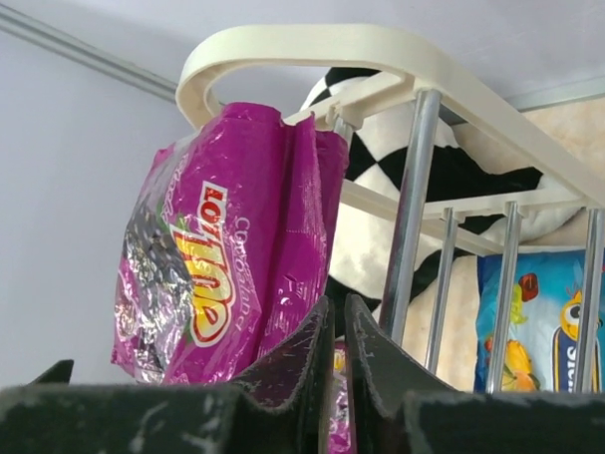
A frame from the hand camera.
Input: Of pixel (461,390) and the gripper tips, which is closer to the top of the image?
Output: The gripper tips.
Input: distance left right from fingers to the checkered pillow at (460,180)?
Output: 14.0 centimeters to the right.
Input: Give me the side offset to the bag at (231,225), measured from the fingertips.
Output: 3.7 centimeters to the left.
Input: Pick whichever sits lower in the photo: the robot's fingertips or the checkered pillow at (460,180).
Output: The robot's fingertips.
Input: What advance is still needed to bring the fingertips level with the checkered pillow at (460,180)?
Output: ~31.9 centimeters.
